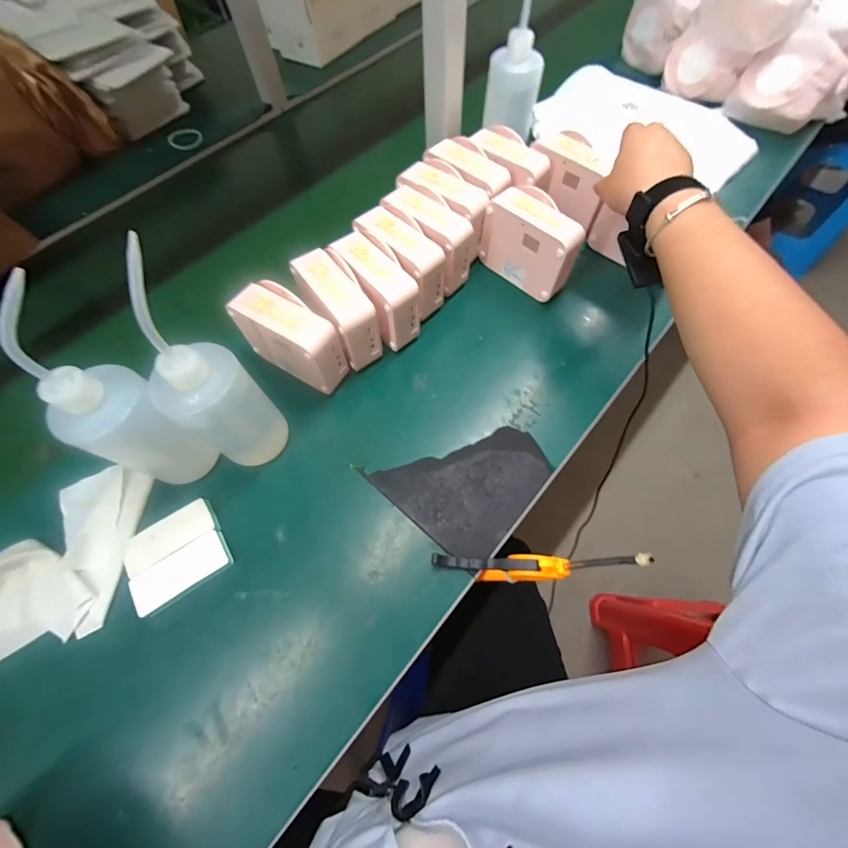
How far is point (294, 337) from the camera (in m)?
0.414
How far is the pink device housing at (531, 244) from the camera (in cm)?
50.1
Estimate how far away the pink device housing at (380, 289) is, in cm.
46.9
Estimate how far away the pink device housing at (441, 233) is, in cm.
50.7
